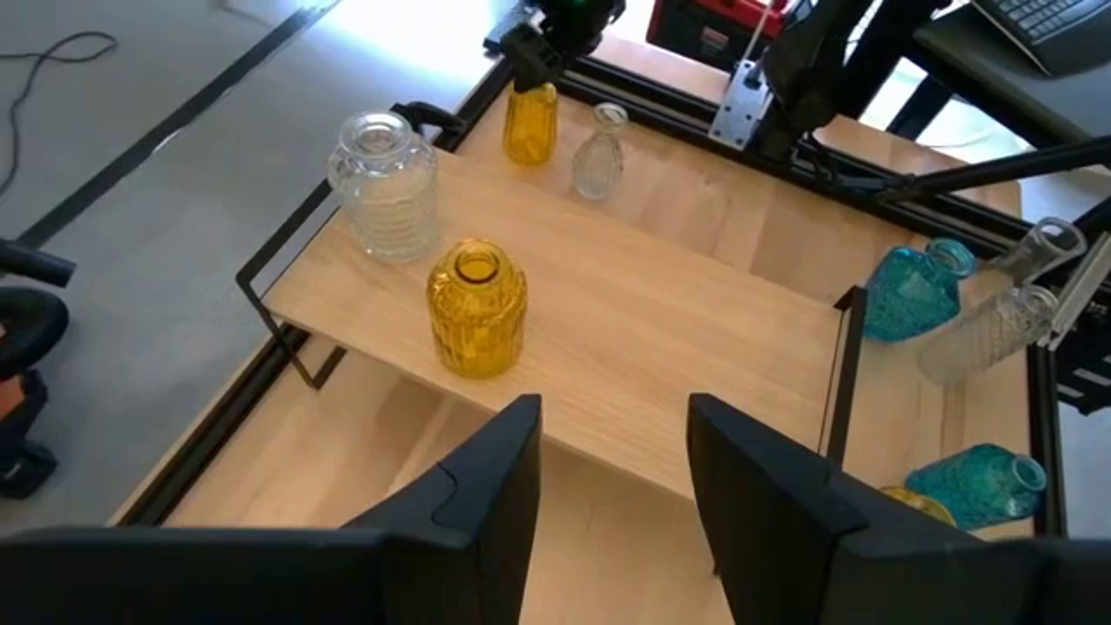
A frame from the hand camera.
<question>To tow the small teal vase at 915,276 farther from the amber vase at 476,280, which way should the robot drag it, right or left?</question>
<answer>Right.</answer>
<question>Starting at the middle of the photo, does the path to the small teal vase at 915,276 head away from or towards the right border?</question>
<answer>Towards.</answer>
